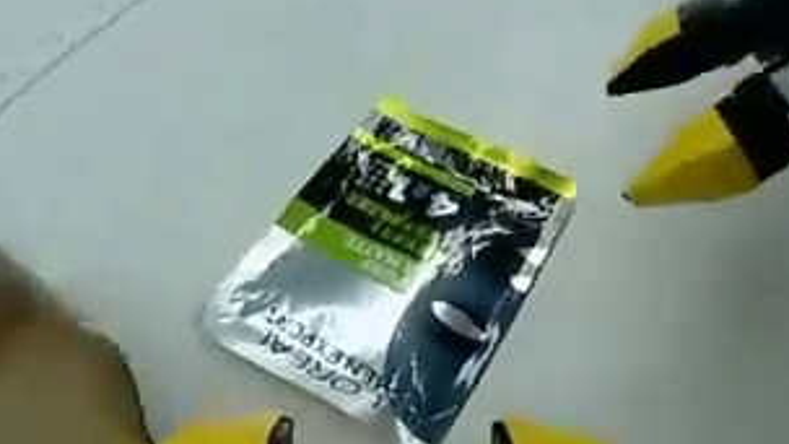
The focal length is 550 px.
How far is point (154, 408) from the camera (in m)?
0.20
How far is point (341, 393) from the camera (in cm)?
20.9
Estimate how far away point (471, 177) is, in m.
0.28
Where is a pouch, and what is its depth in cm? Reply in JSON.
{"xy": [395, 271], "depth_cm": 24.2}
